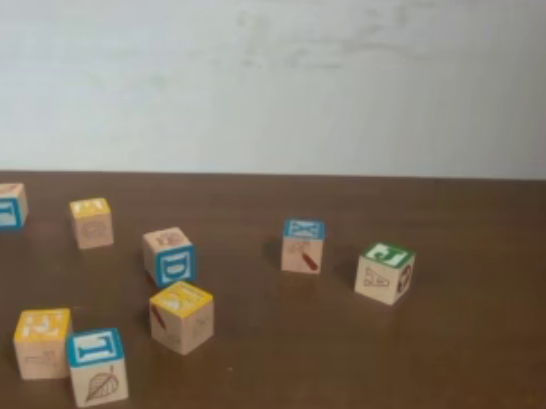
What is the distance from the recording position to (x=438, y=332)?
1.316 feet

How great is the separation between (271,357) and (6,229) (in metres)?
0.280

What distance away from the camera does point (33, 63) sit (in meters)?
0.567

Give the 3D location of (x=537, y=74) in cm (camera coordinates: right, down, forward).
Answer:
(24.9, -12.2, 60.0)

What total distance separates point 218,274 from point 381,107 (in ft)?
0.862

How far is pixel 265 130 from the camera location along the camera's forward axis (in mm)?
611

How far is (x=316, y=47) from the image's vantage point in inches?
22.69

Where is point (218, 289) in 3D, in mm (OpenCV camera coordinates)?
(-41, 63, 430)

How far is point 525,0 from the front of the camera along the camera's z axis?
1.867 ft

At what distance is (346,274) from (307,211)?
10.9 centimetres

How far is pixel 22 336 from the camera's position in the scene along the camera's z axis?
32.2 cm

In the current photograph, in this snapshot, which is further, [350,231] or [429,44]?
[429,44]

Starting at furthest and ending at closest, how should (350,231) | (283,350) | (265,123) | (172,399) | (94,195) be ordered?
1. (265,123)
2. (94,195)
3. (350,231)
4. (283,350)
5. (172,399)

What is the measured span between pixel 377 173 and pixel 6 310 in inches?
15.80

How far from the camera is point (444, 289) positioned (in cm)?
44.8

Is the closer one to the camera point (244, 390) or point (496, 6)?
point (244, 390)

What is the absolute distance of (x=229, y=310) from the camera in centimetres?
40.7

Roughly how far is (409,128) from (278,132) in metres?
0.132

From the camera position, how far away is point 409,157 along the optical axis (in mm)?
632

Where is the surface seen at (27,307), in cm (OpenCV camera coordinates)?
(-17.6, 7.3, 39.7)

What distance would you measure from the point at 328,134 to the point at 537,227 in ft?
0.692

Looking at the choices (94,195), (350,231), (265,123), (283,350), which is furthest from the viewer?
(265,123)

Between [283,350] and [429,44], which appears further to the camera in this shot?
[429,44]
